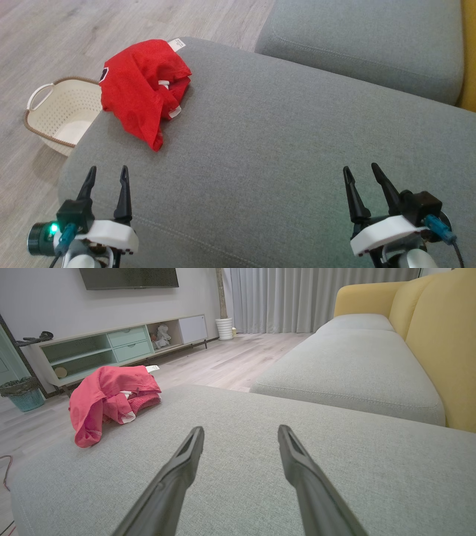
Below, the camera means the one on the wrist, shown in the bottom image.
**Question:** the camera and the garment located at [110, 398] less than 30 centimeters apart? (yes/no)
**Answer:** No.

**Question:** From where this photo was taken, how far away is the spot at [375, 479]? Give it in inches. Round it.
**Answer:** 9 inches.

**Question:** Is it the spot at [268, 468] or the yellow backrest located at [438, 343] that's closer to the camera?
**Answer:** The spot at [268, 468].

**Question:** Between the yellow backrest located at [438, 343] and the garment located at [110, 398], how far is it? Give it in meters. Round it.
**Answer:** 1.05 meters.

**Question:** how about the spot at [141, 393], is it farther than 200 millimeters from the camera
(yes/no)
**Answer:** Yes.

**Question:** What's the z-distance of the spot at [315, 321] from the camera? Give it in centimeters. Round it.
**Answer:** 331 centimeters.

